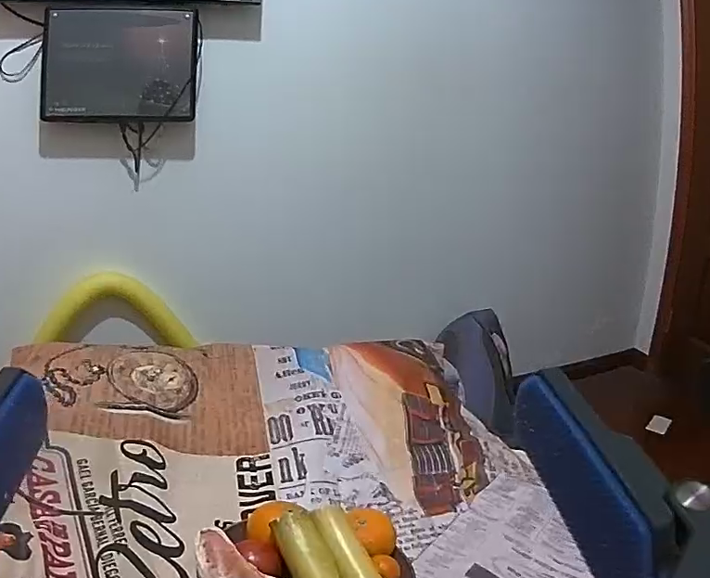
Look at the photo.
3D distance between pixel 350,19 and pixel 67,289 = 1.08 m.
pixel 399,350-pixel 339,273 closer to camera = Pixel 399,350.
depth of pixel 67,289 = 1.39 m.
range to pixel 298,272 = 1.63 m.
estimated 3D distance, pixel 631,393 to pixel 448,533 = 1.87 m.
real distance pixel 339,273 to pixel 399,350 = 0.78 m.
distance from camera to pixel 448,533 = 0.56 m.
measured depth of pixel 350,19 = 1.47 m.
